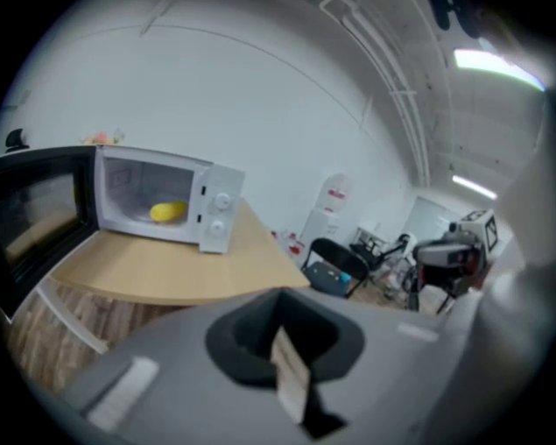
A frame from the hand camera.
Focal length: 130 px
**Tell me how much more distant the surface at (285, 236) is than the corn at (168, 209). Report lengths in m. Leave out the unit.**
1.066

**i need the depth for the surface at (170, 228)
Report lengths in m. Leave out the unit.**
0.315

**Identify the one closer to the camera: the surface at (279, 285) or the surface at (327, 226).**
surface at (279, 285)

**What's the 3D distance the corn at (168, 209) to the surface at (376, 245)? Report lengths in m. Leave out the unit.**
2.713

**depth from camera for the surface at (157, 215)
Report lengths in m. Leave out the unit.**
0.284

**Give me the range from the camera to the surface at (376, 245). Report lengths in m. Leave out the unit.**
2.022

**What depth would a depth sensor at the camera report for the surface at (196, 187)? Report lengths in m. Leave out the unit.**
0.295

